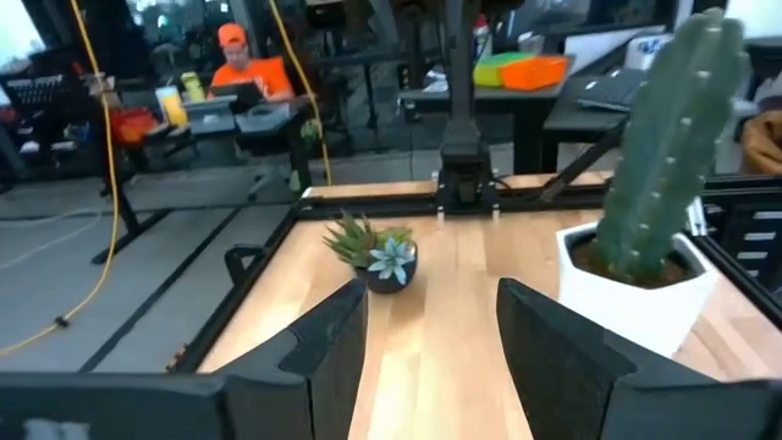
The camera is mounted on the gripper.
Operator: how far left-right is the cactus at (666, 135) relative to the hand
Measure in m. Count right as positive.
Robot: 0.213
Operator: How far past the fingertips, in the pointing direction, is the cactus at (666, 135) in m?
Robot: 0.233
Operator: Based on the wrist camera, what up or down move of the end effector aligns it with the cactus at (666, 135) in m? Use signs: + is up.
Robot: 0.015
